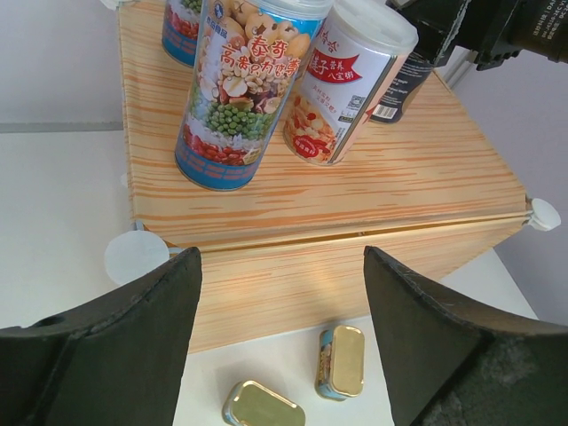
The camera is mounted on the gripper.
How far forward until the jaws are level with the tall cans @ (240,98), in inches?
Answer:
Roughly 3.7 in ahead of the tips.
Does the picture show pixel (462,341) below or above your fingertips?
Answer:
In the picture, pixel (462,341) is below the fingertips.
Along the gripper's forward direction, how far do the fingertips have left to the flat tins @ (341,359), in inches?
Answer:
About 2.8 in.
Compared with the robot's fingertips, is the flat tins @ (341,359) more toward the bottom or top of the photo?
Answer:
The flat tins @ (341,359) is nearer the bottom of the photo than the robot's fingertips.
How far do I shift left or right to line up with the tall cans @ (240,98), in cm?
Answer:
Just about 2.3 cm left.
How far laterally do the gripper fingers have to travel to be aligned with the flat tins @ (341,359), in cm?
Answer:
Should be 8.0 cm right.
